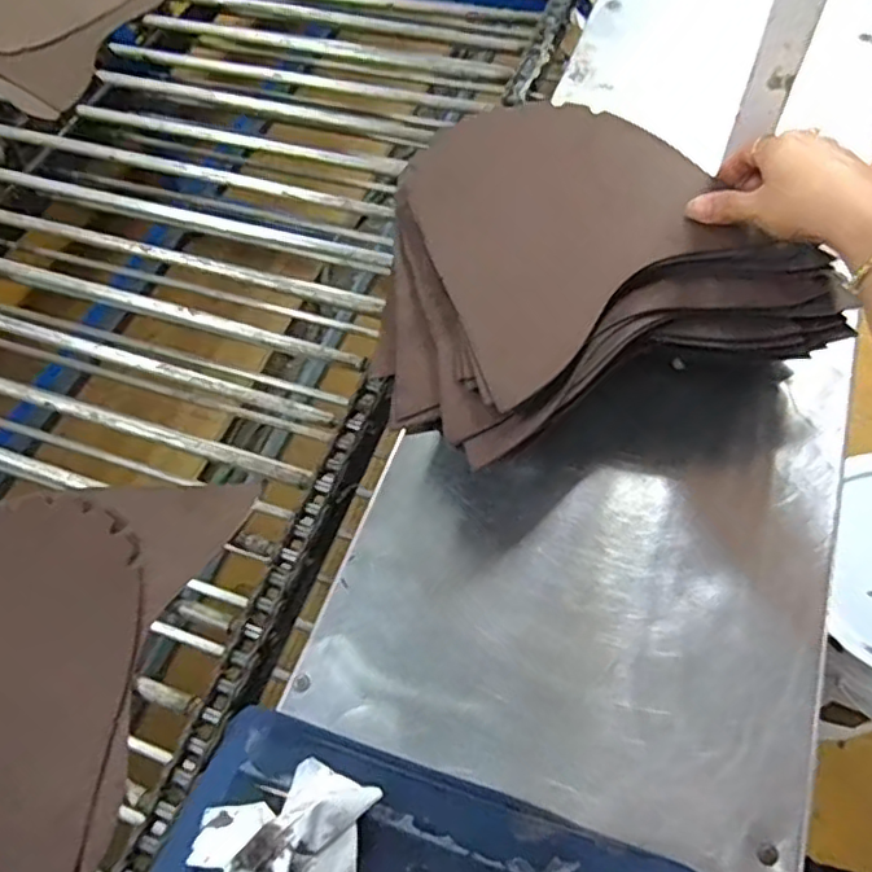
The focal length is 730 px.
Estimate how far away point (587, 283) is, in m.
0.489
